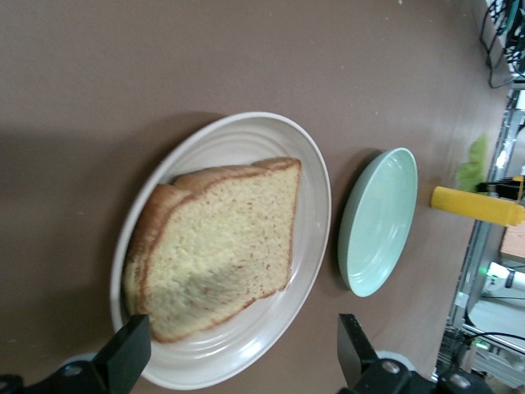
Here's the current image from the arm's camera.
Which way is the bread slice near (221,238), left or right of the gripper jaws? -> Left
Required end-effector translation to the beige plate near (310,164)? Answer in cm. Round it. Don't use digits. -> Right: five centimetres, then up: eight centimetres, then forward: eleven centimetres
Give the up/down error between the gripper's forward axis and the bread slice near (221,238), measured in the wrist camera view. Answer in cm. Round it. Don't use digits. -> Up: three centimetres
How much does the wrist need to advance for the fingertips to be even with the bread slice near (221,238)? Answer in cm. Round it. Don't use digits. -> Five centimetres
